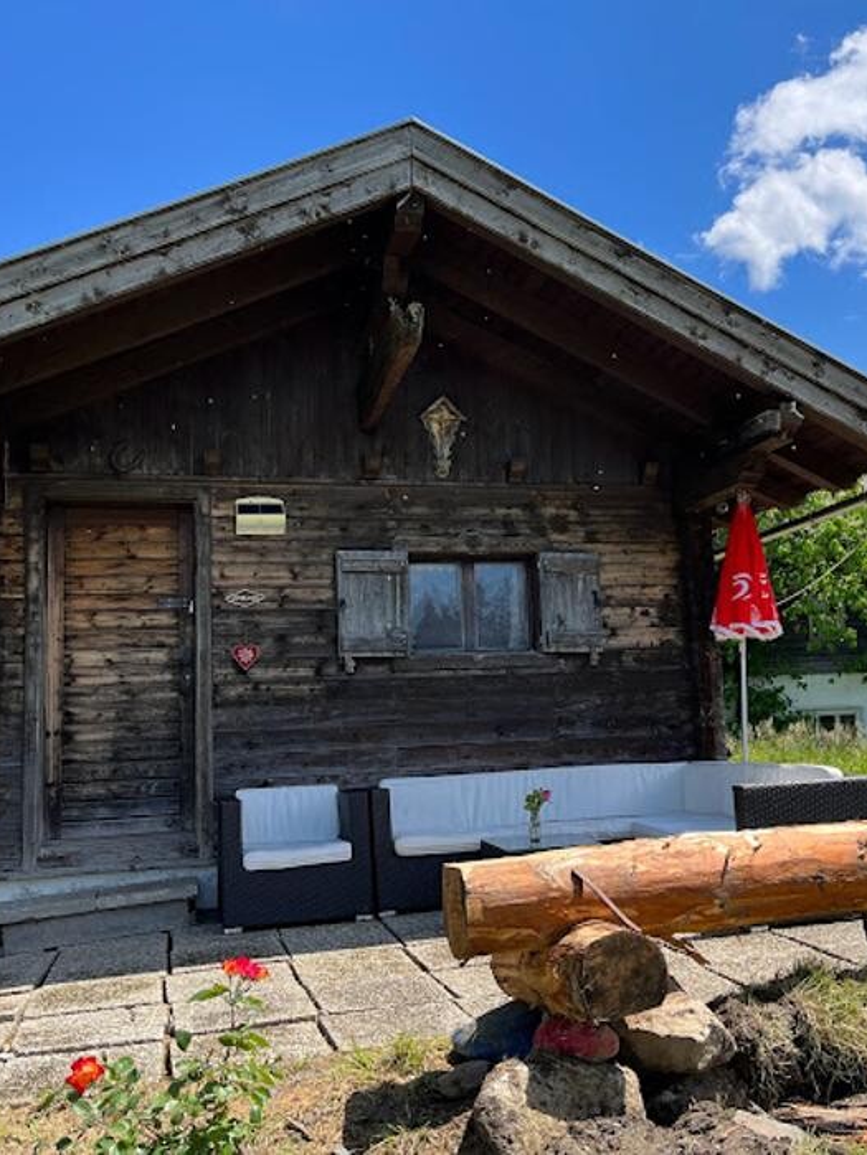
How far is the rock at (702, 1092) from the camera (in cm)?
316.4
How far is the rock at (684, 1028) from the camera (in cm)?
321.5
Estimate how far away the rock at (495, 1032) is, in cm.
347.3
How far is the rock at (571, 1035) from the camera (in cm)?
318.4
